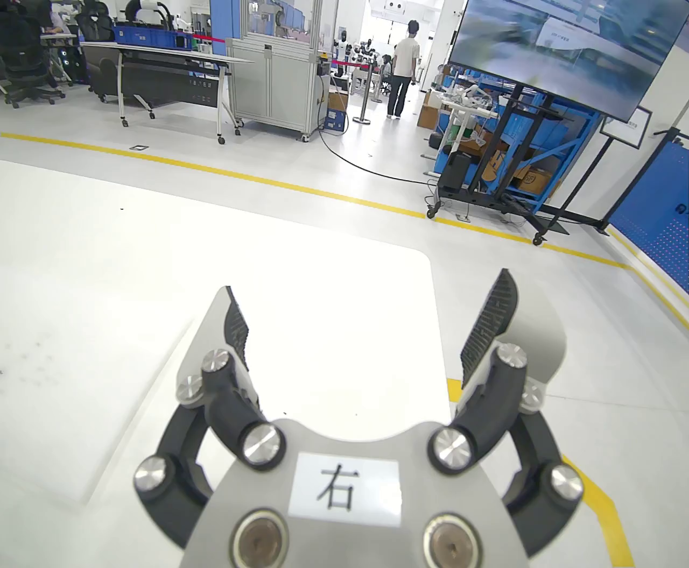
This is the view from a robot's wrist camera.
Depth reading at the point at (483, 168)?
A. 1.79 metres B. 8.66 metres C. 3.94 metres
A.
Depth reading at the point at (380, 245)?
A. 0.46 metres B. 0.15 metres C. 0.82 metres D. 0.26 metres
A.
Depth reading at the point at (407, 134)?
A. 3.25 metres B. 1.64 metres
A.
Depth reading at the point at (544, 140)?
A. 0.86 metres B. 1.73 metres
B.
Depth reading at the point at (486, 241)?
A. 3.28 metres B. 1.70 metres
B.
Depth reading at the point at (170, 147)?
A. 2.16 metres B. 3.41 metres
A.
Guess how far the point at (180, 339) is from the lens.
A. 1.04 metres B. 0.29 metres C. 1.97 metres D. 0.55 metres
B.
